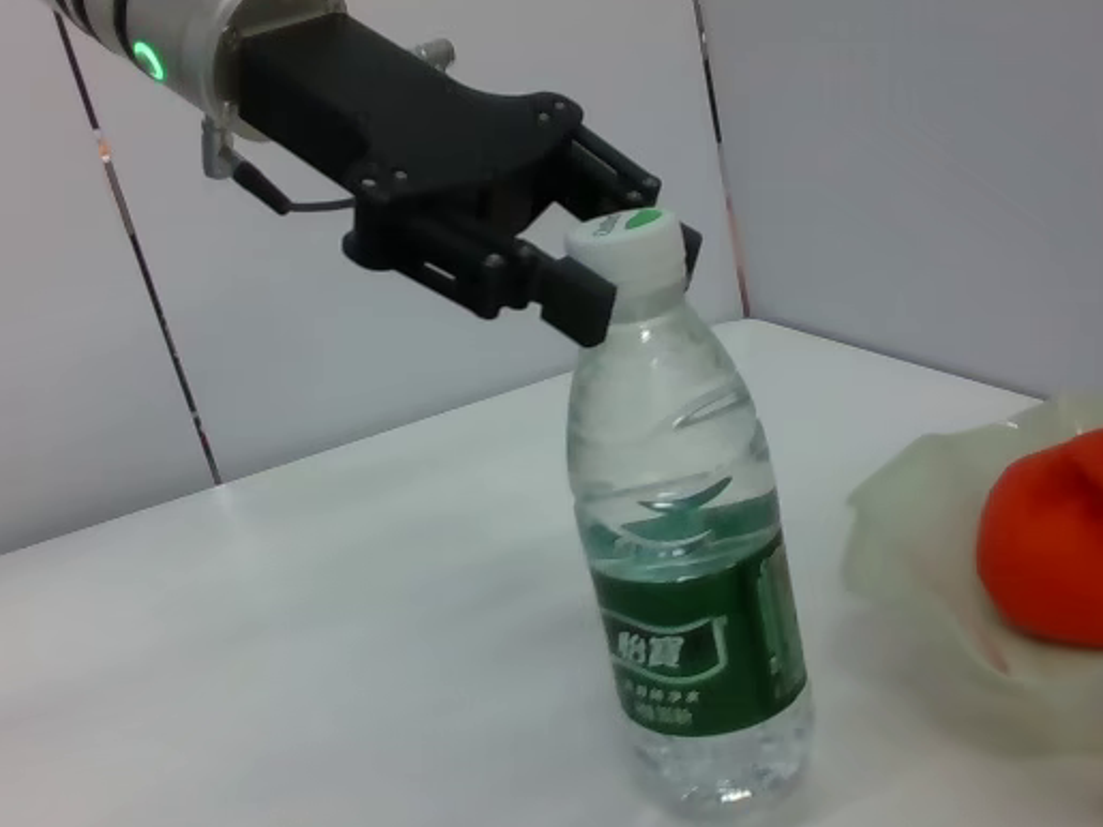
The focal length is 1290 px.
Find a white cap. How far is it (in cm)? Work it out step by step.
Location: (637, 251)
Edge pixels: (581, 263), (684, 242)
Size in the image = √((684 − 581)² + (263 − 242)²) = 105 px
Physical size ≈ 3.0 cm
Depth = focal length × physical size / size in the image = 1290 × 3.0 / 105 = 36.9 cm
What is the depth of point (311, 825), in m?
0.47
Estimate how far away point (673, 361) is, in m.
0.38
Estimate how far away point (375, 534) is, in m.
0.73
